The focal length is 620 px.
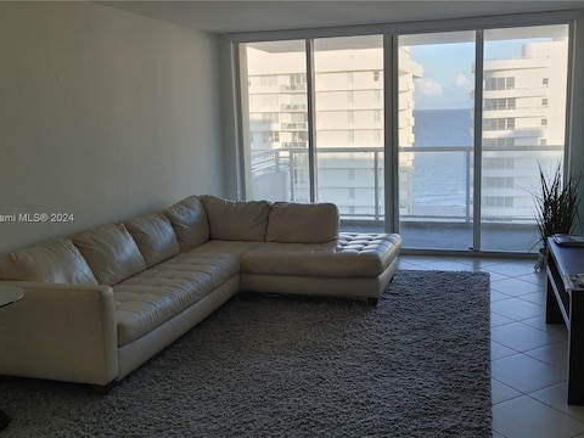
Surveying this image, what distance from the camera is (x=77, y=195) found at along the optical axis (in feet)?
14.2

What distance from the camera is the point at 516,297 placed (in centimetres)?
472

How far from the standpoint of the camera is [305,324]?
4.25m

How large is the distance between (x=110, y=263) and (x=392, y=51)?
11.6 feet

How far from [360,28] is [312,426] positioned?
4.27 m

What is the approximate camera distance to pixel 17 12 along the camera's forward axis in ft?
12.4

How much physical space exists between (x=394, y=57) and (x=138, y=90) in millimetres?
2513

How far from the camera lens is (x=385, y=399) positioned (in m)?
3.09

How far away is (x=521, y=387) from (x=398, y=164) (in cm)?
336

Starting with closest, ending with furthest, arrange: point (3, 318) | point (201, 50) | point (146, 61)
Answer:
point (3, 318) < point (146, 61) < point (201, 50)

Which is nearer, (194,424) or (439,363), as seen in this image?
(194,424)

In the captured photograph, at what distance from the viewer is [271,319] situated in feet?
14.4

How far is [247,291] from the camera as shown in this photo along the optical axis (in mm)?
4901

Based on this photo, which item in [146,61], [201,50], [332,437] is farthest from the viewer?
[201,50]

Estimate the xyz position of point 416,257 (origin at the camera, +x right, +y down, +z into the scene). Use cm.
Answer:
(124, 38, 617)

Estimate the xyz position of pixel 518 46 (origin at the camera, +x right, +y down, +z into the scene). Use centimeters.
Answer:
(210, -159, 571)

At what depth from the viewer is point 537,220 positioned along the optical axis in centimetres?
590

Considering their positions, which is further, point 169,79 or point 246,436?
point 169,79

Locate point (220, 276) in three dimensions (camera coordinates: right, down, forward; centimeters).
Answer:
(-50, 41, 440)

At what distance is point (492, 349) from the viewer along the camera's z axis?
147 inches

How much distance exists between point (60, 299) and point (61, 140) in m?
1.39

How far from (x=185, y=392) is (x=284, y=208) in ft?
7.73

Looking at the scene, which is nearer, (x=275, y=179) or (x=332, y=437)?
(x=332, y=437)
